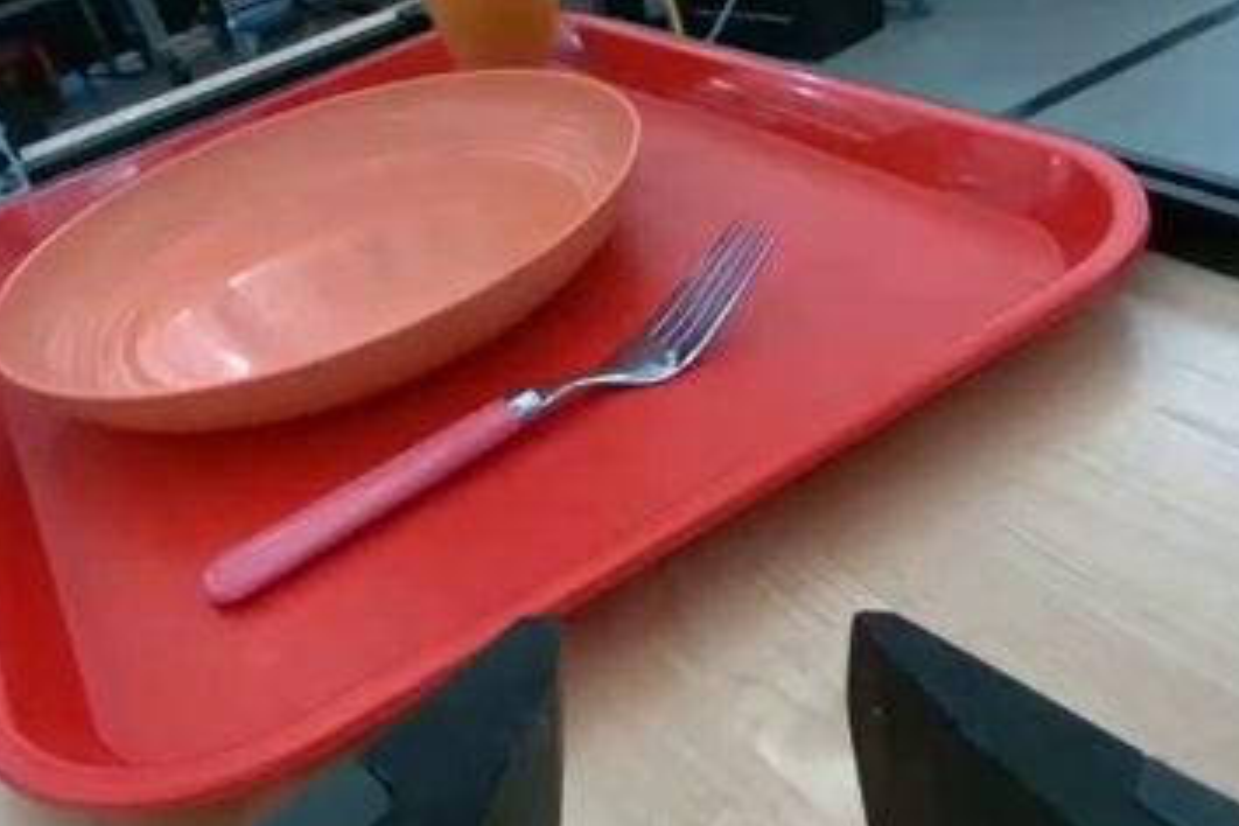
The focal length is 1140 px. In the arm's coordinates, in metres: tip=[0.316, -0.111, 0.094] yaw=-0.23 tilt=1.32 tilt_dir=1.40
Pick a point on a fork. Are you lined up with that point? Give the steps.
Fork: pixel (663, 351)
Spot straight below the gripper: below the picture
Gap right in the picture ≈ -0.011 m
Gap up in the picture ≈ 0.223 m
Picture right, in the arm's axes = (cos(yaw), sin(yaw)) = (cos(-0.23), sin(-0.23)) = (0.974, -0.228)
Picture up, in the arm's axes = (-sin(yaw), cos(yaw)) = (0.228, 0.974)
Move = gap right × picture right + gap up × picture up = -0.011 × (0.974, -0.228) + 0.223 × (0.228, 0.974) = (0.040, 0.220) m
New position = tip + move = (0.316, -0.111) + (0.040, 0.220) = (0.356, 0.109) m
Length of the move = √(0.040² + 0.220²) = 0.224 m
Lined up (within 0.02 m)? 0.224 ≥ 0.02, so no
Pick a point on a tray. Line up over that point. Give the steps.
Tray: pixel (957, 218)
Spot straight below the gripper: below the picture
Gap right in the picture ≈ 0.090 m
Gap up in the picture ≈ 0.276 m
Picture right, in the arm's axes = (cos(yaw), sin(yaw)) = (cos(-0.23), sin(-0.23)) = (0.974, -0.228)
Picture up, in the arm's axes = (-sin(yaw), cos(yaw)) = (0.228, 0.974)
Move = gap right × picture right + gap up × picture up = 0.090 × (0.974, -0.228) + 0.276 × (0.228, 0.974) = (0.151, 0.248) m
New position = tip + move = (0.316, -0.111) + (0.151, 0.248) = (0.467, 0.137) m
Length of the move = √(0.151² + 0.248²) = 0.290 m
Already lined up (within 0.02 m)? 0.290 ≥ 0.02, so no
